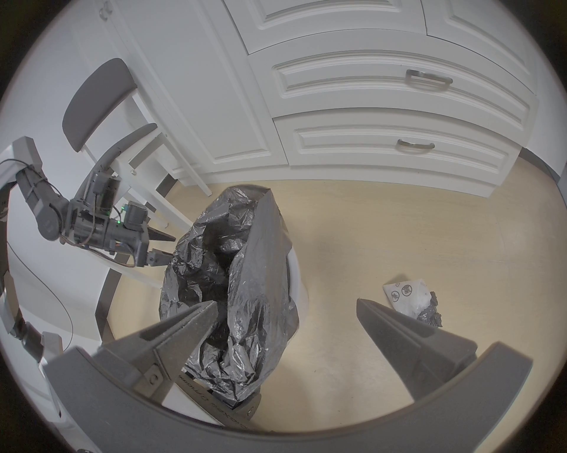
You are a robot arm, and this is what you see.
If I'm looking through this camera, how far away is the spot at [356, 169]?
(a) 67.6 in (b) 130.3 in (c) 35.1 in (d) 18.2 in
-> d
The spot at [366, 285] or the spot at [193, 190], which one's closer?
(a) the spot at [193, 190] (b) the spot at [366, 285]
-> b
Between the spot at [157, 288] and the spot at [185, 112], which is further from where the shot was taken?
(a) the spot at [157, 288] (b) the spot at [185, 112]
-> a
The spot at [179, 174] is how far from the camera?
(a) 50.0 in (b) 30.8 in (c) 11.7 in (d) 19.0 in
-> b
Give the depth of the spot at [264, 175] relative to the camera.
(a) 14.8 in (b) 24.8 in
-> b
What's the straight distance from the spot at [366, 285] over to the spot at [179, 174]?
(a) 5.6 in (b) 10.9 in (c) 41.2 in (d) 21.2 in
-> c
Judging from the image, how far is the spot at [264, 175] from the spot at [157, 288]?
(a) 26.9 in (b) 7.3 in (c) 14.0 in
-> a
